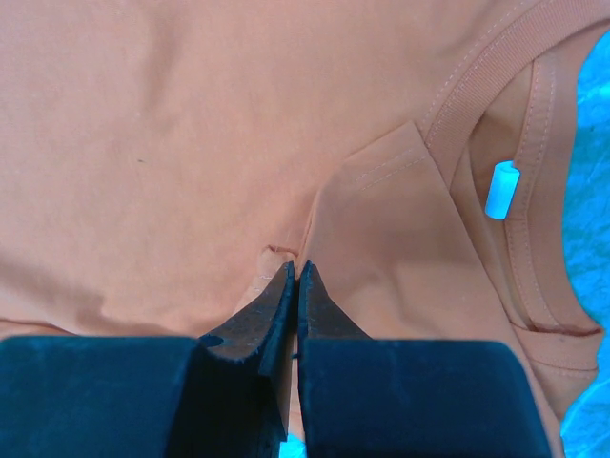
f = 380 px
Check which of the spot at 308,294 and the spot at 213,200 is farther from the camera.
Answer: the spot at 213,200
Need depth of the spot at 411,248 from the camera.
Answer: 19.8 cm
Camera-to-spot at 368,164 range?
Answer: 18.9 cm
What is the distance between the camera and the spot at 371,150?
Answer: 18.9 cm
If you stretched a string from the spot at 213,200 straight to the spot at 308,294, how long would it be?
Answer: 10.8 cm
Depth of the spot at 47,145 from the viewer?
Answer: 19.1 cm
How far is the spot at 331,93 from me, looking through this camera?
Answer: 18.3 cm
